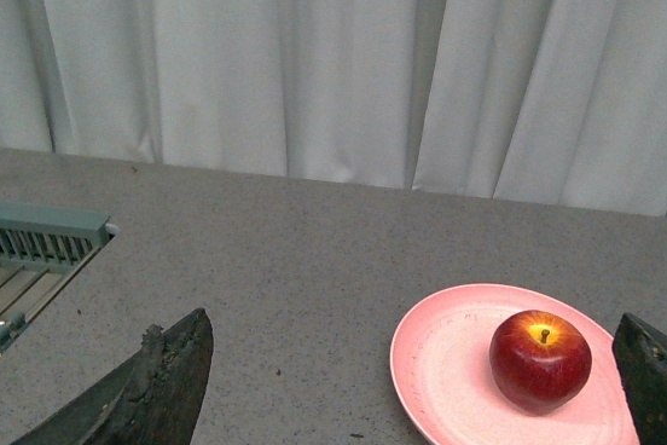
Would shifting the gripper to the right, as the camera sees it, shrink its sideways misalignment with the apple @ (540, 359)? yes
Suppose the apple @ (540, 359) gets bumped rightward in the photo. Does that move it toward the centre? no
